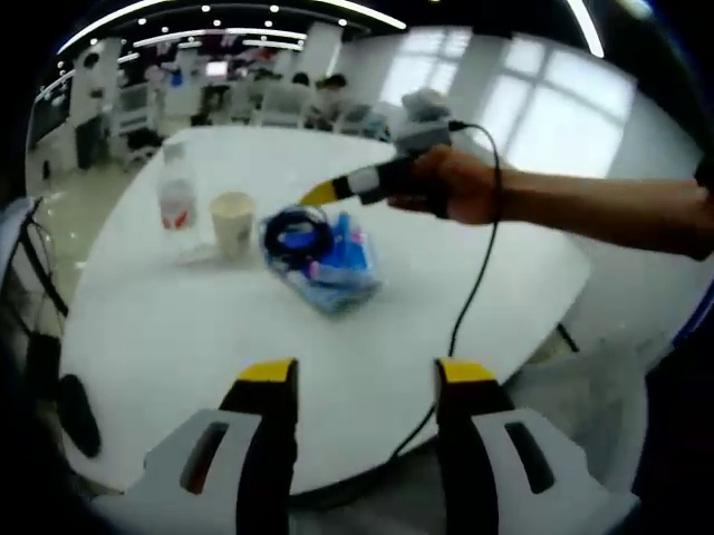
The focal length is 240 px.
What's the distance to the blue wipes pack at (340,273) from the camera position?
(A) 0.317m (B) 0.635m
A
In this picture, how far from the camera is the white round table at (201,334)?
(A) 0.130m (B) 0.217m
B
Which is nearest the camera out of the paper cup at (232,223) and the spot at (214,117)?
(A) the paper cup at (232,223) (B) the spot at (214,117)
A
